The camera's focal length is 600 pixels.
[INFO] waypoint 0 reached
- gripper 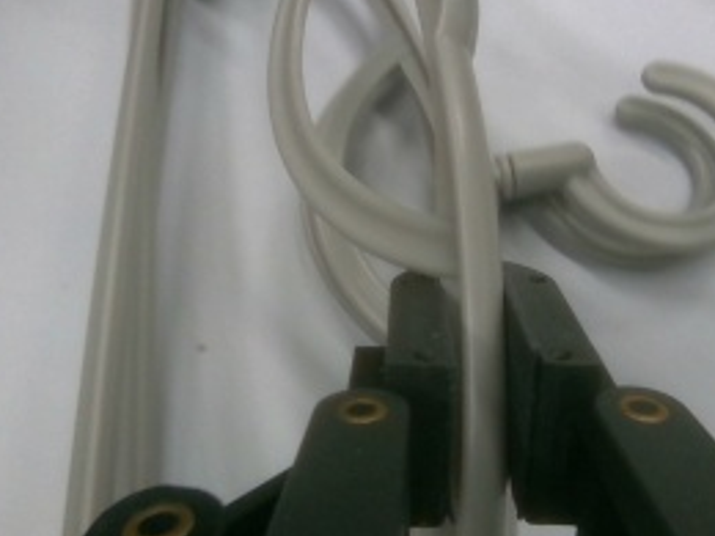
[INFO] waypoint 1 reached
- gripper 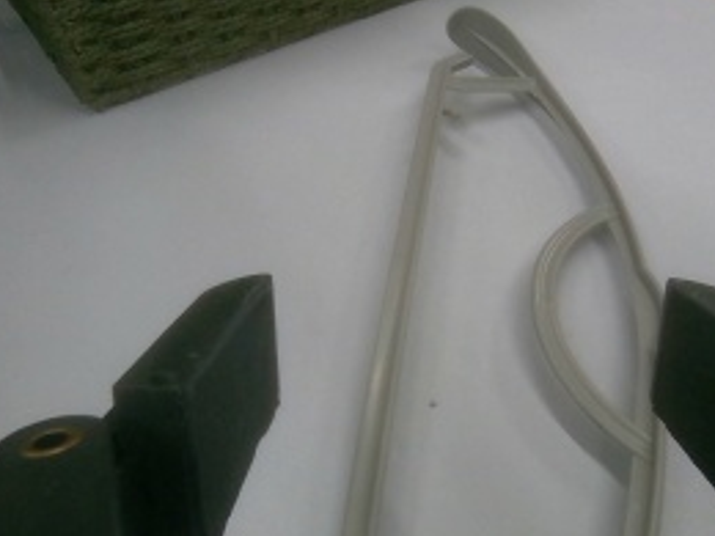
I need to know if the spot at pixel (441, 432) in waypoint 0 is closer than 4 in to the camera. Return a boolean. True
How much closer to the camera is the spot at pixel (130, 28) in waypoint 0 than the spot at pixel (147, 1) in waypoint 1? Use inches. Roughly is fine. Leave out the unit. 3
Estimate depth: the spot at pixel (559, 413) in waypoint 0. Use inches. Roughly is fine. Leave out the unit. 3
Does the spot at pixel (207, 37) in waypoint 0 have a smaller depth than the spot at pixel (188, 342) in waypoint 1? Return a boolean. False
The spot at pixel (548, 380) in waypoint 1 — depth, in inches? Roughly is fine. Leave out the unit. 8
